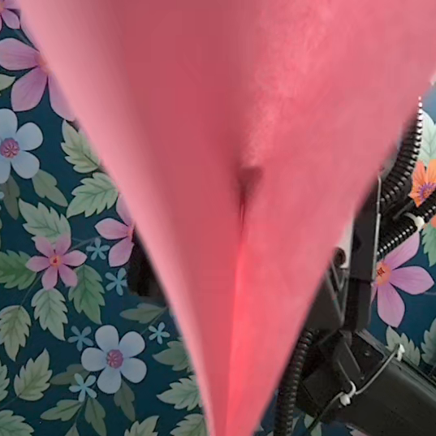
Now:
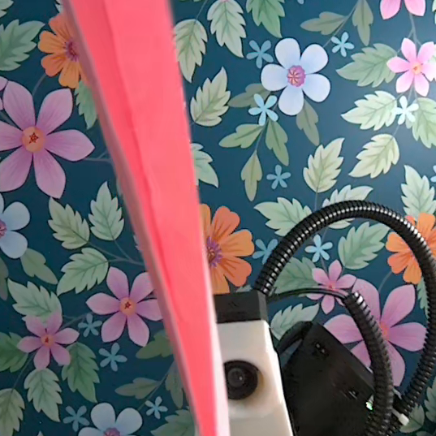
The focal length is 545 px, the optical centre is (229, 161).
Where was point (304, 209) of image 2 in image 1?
hidden
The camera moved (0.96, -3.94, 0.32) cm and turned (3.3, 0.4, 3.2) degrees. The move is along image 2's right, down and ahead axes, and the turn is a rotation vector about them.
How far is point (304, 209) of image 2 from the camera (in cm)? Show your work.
Match in image 1: hidden, so can't triangulate
Estimated depth ≈ 69.8 cm
